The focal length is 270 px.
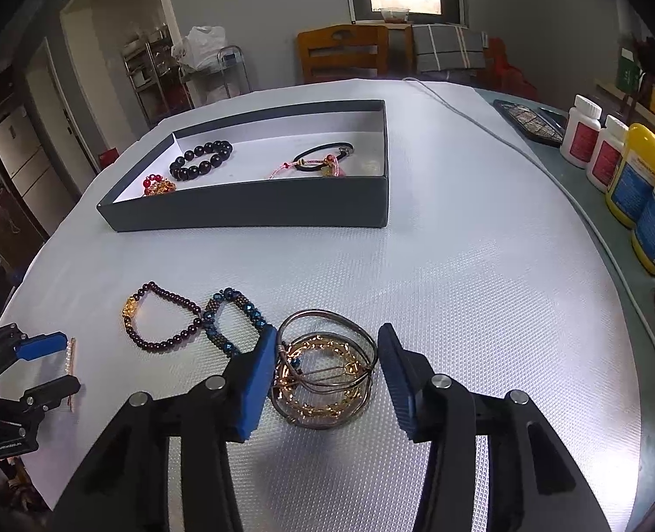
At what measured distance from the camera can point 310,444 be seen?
0.101 metres

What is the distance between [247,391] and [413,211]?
0.164 meters

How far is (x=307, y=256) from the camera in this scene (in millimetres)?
172

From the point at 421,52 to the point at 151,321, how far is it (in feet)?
3.876

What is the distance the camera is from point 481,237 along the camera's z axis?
0.163 metres

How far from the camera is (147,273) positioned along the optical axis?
18.5 cm

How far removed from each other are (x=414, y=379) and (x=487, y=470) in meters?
0.070

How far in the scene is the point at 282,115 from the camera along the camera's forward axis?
0.919ft

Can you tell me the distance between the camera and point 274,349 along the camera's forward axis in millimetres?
111

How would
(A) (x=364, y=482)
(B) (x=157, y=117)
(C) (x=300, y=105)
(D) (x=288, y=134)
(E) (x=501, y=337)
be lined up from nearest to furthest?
(A) (x=364, y=482), (E) (x=501, y=337), (C) (x=300, y=105), (D) (x=288, y=134), (B) (x=157, y=117)

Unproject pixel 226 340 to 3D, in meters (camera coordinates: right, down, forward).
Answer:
(-0.055, 0.041, 0.136)

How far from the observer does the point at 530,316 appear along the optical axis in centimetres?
12.1

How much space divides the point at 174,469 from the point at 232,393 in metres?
0.086

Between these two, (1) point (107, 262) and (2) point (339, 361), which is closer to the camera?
(2) point (339, 361)

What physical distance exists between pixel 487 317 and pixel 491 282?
0.025m

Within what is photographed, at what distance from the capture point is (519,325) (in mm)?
120

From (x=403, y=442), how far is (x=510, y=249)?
0.460 feet

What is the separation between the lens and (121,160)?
42.9 cm

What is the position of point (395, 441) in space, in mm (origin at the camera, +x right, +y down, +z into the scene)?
(30, 77, 97)

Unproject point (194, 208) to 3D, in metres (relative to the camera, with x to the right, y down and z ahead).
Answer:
(-0.104, -0.046, 0.189)

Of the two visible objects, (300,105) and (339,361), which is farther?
(300,105)

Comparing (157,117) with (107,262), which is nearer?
(107,262)

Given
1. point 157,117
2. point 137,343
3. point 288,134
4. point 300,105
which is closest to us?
point 137,343
